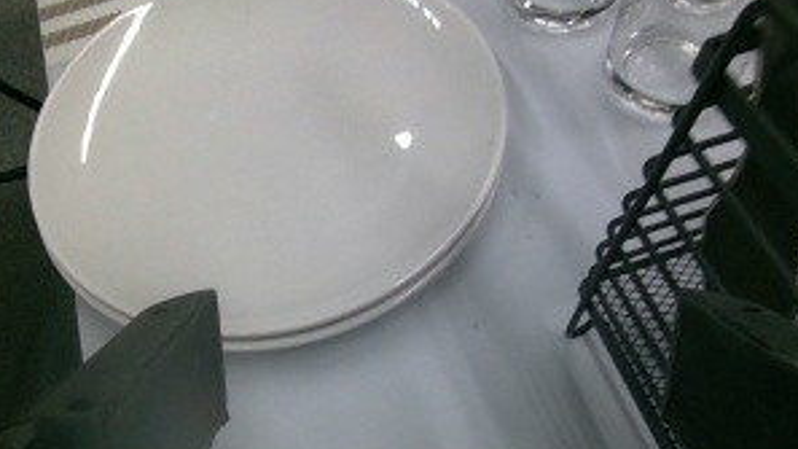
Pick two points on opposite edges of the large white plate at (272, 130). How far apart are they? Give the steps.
Real size ≈ 19.6 cm
Edges: (30, 154), (501, 154)
Size in pixels = 501 − 30 = 471 px
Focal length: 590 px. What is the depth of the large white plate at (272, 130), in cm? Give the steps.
Distance from the camera = focal length × real size / size in pixels = 590 × 19.6 / 471 = 24.6 cm
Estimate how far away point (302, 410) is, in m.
0.22
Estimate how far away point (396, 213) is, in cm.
23.1
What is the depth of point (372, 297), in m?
0.20
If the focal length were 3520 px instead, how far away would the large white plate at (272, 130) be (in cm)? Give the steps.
Distance from the camera = focal length × real size / size in pixels = 3520 × 19.6 / 471 = 146.5 cm
